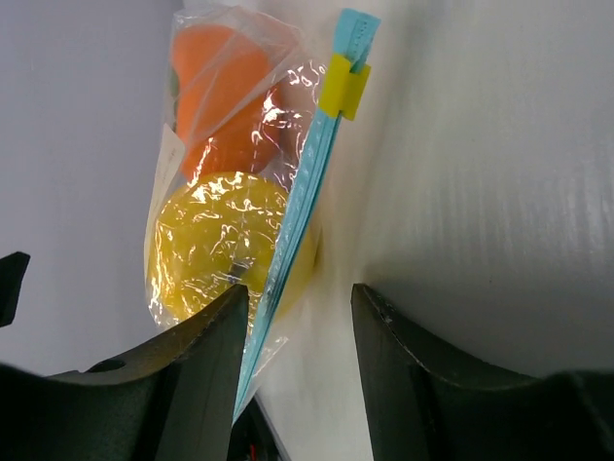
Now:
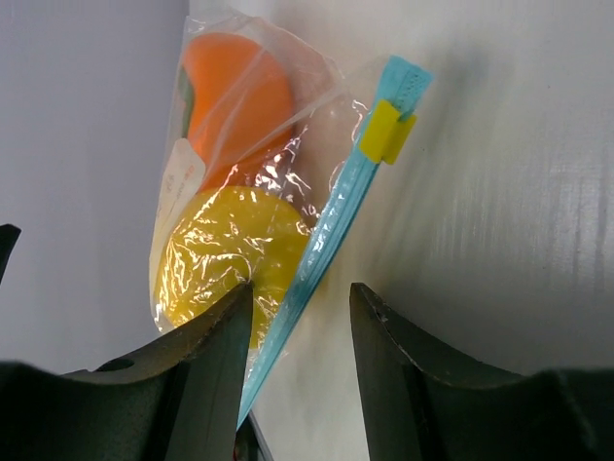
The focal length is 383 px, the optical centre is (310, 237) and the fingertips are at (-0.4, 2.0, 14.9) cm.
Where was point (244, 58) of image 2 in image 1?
[219, 42]
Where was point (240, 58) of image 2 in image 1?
[216, 43]
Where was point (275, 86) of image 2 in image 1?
[246, 62]
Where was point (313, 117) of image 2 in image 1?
[280, 87]
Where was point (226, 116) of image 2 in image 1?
[201, 96]
